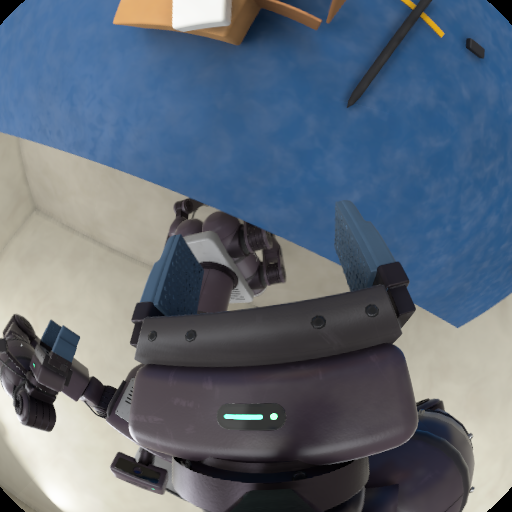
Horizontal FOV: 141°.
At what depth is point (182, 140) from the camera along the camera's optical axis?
0.27 m

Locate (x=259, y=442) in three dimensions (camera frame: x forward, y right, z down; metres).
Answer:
(0.038, 0.001, 0.048)

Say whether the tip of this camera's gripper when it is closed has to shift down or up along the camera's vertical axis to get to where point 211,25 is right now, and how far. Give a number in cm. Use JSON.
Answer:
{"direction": "up", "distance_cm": 19.6}

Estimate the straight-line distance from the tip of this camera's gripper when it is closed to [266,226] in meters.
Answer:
0.25

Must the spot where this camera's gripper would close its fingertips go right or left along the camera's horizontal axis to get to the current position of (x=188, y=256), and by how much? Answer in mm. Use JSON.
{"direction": "left", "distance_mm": 47}

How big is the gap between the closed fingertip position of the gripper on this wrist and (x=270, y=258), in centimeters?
81.4

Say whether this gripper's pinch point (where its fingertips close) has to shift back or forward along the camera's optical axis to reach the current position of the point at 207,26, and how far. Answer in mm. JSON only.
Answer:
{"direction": "back", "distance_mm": 30}

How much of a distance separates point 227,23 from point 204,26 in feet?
0.07

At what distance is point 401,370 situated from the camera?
0.04 meters

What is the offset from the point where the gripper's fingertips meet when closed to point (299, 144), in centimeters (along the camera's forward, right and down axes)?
(12.7, 5.8, -14.6)

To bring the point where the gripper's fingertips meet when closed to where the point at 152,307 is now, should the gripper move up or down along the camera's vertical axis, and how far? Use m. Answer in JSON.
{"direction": "down", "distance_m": 0.035}

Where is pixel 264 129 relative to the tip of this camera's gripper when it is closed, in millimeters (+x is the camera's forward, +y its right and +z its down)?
(118, 8, -163)

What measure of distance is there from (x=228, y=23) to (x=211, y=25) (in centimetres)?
1.5

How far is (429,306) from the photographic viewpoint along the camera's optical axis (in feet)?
1.69

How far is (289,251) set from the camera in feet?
5.03

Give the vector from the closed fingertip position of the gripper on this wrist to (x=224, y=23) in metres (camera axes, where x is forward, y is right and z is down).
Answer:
(-0.034, -0.031, -0.193)

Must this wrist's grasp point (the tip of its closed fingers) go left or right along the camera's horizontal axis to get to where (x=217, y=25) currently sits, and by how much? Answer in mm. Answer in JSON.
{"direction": "left", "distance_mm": 38}

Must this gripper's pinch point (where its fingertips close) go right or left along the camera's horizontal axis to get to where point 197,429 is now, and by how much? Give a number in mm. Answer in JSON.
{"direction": "left", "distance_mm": 20}

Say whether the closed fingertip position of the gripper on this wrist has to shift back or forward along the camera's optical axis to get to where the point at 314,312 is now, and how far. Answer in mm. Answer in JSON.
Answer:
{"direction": "back", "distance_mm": 69}
